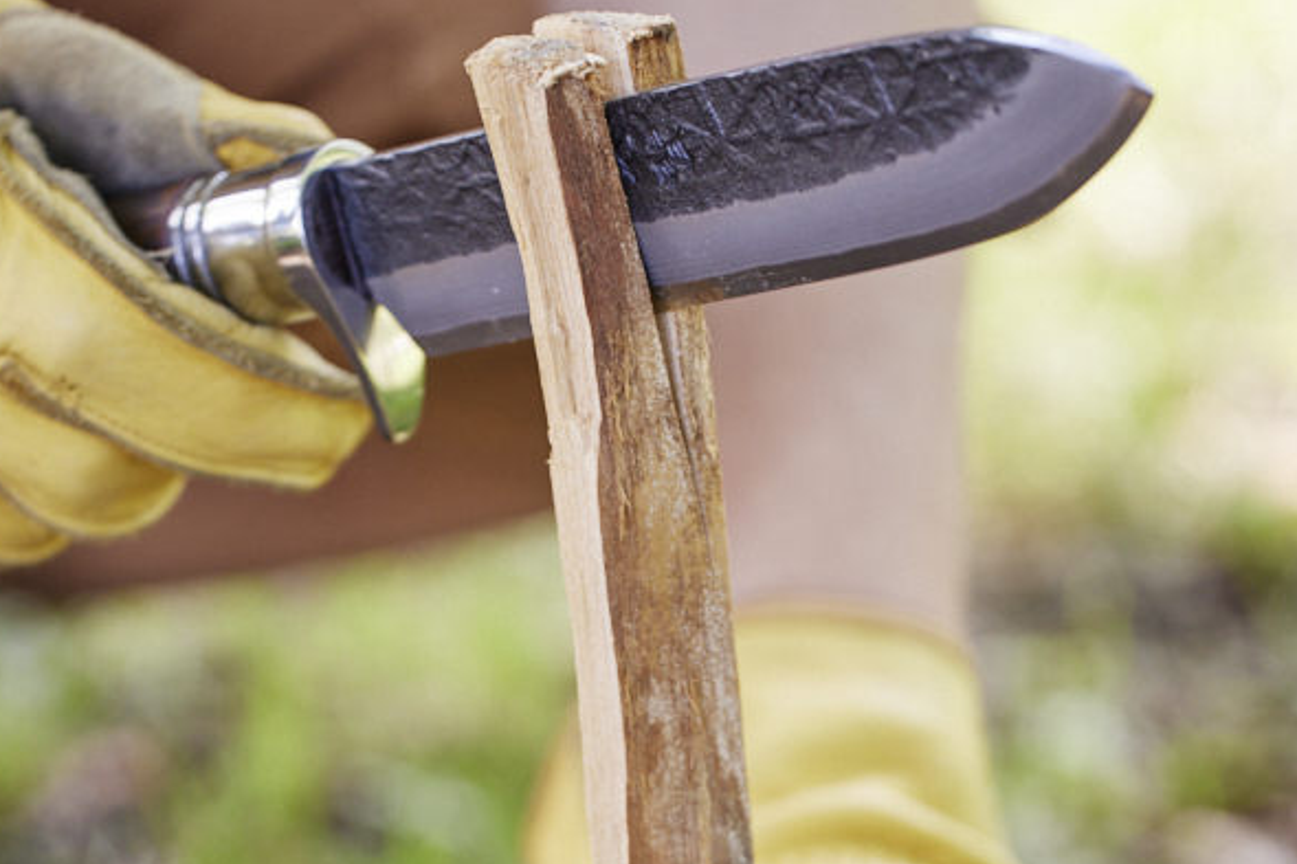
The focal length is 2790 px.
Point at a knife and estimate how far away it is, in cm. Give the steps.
Position in the image: (682, 183)
Edges: (183, 278), (1148, 104)
Apparent size = sqrt((1148 - 183)^2 + (278 - 104)^2) = 981 px
Physical size ≈ 15.4 cm
Distance = focal length * physical size / apparent size = 2790 * 15.4 / 981 = 43.8 cm
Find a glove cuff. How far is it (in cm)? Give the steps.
Position in the image: (829, 763)
Edges: (528, 816), (981, 737)
Apparent size = sqrt((981 - 528)^2 + (816 - 737)^2) = 460 px
Physical size ≈ 9.6 cm
Distance = focal length * physical size / apparent size = 2790 * 9.6 / 460 = 58.2 cm
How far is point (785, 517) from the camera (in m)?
0.601
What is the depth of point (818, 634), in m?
0.588
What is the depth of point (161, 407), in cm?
49.5
